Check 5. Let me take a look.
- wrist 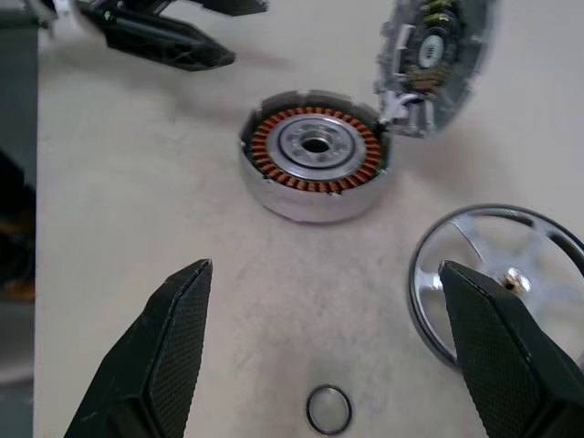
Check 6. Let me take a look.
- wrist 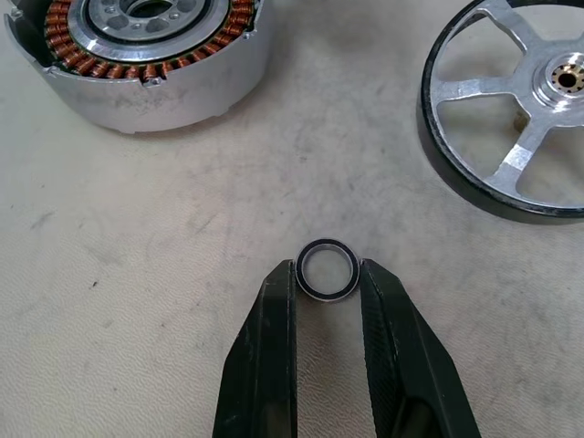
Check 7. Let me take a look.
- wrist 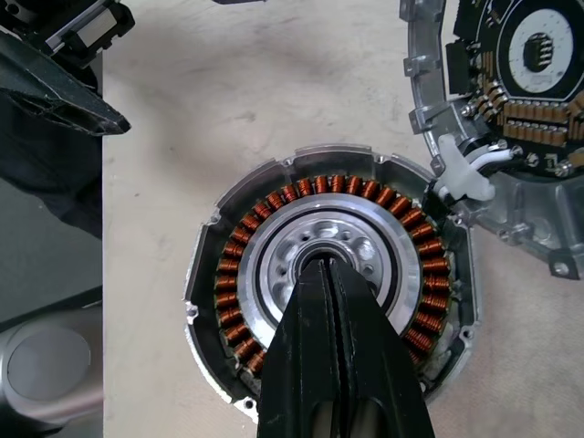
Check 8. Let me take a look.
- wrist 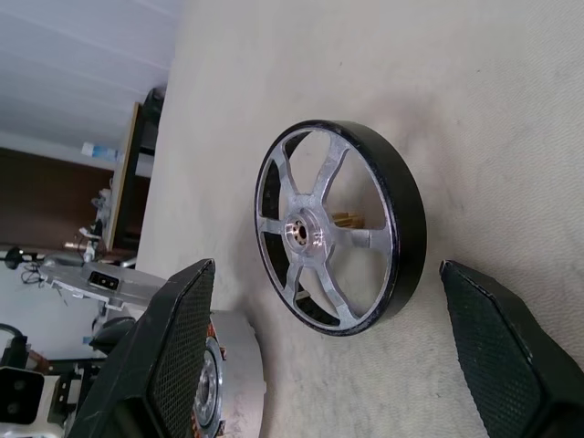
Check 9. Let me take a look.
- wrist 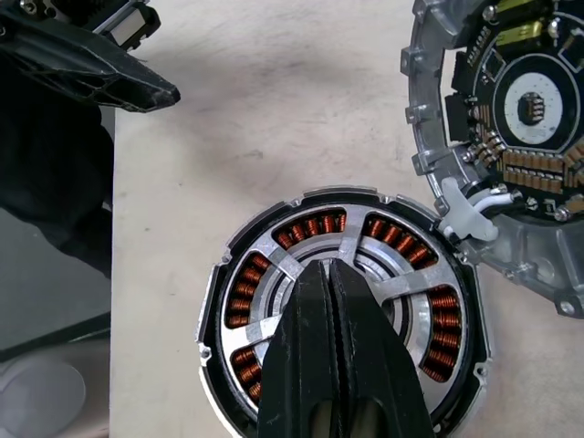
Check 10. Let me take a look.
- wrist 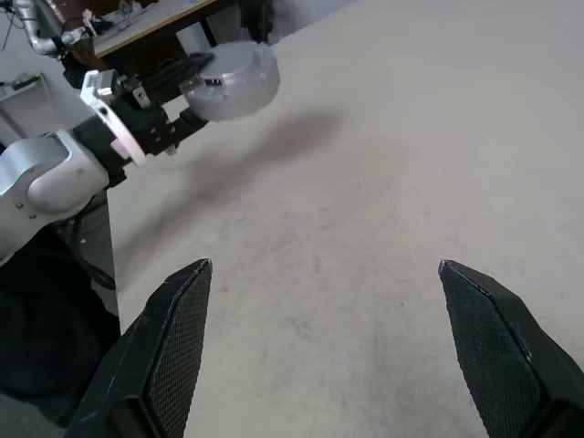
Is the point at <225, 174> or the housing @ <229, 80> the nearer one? the housing @ <229, 80>
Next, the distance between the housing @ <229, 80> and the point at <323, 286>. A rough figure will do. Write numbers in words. one hundred sixty-five millimetres
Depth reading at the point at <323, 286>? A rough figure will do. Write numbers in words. two hundred forty millimetres
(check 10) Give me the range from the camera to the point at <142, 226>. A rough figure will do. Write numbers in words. three hundred seventy-two millimetres
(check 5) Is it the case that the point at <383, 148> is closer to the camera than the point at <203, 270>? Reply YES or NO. NO
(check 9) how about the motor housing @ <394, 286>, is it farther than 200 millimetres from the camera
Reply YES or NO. NO
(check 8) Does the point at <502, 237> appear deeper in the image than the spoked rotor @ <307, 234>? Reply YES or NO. NO
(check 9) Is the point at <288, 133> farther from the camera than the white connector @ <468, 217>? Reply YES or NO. YES
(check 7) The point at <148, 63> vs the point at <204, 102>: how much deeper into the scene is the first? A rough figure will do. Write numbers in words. thirty-one millimetres
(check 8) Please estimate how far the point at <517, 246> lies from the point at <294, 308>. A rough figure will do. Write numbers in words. eighty-two millimetres
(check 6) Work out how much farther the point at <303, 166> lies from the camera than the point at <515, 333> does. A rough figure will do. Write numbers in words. twenty-four millimetres
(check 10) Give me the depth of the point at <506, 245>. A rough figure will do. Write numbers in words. two hundred sixteen millimetres
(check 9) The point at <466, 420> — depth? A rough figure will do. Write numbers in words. eighty-six millimetres
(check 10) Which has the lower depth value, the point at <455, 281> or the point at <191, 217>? the point at <455, 281>
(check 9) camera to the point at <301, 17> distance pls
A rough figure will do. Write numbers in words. two hundred seventy-four millimetres
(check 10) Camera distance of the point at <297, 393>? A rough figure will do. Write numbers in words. one hundred ninety-one millimetres
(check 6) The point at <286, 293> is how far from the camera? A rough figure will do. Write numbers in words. eighty-three millimetres
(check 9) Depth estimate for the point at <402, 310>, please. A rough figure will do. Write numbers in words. ninety-eight millimetres
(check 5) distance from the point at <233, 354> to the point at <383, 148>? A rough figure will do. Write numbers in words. one hundred forty-four millimetres
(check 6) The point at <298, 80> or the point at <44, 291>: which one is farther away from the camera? the point at <298, 80>
